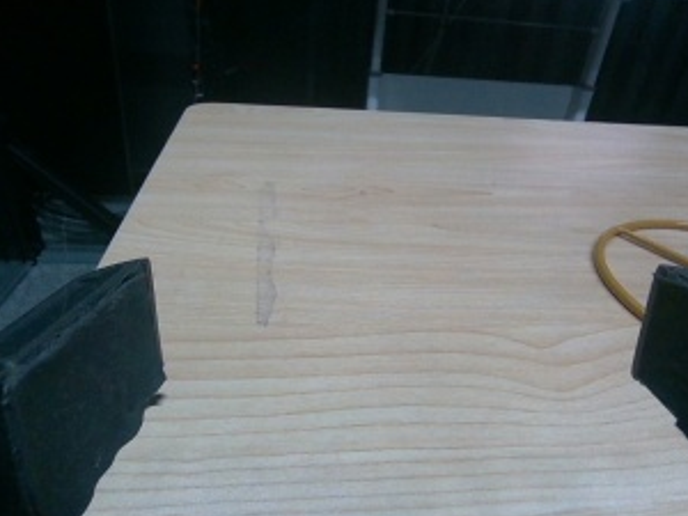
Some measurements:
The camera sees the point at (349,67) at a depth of 1634 millimetres.
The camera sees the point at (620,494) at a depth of 157 millimetres.
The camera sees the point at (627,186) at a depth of 387 millimetres.
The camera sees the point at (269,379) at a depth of 191 millimetres.
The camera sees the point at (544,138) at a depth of 481 millimetres.
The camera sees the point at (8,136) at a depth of 1159 millimetres.
